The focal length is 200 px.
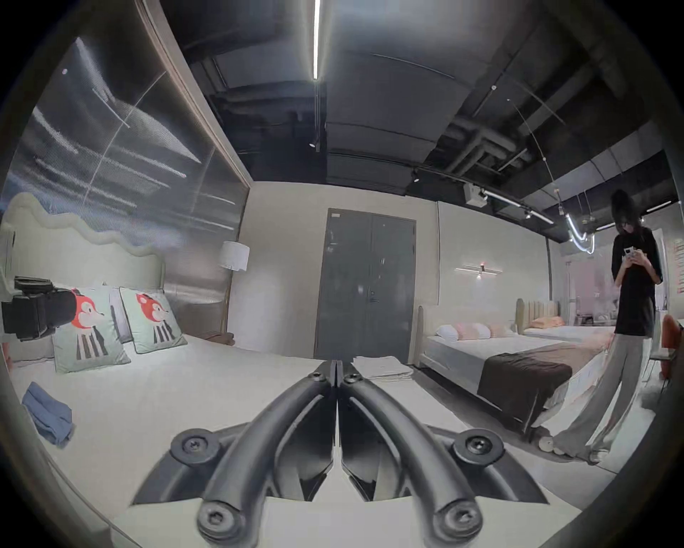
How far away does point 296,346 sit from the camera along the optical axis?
9.085 ft

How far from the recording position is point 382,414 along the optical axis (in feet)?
0.209

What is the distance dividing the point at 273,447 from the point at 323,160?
379.1 cm

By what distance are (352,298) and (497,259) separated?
9.659 ft

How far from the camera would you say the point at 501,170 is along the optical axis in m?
2.923

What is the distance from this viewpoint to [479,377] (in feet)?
4.516

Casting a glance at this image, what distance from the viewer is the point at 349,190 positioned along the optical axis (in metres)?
3.150

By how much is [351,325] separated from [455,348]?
146.7cm

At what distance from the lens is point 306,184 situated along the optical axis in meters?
3.121

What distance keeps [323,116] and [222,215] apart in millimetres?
1787

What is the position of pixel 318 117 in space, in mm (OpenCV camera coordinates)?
(-250, -1654, 1698)

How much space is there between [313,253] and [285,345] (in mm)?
1411

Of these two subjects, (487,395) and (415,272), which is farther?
(415,272)

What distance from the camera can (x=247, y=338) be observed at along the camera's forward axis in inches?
106.57

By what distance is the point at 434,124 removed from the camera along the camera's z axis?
5.315 feet

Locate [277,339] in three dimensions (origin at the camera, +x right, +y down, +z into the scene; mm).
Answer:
(-935, 932, 2755)

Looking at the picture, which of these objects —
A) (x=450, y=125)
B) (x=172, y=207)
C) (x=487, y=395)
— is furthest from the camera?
(x=450, y=125)

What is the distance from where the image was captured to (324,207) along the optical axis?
3.083m

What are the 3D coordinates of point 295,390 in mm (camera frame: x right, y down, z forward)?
(-20, 49, 76)

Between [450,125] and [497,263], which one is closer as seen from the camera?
[450,125]

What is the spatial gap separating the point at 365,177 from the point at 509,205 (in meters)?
2.941

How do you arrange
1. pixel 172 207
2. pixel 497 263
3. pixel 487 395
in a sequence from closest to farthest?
1. pixel 487 395
2. pixel 172 207
3. pixel 497 263

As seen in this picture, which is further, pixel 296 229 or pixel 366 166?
pixel 296 229
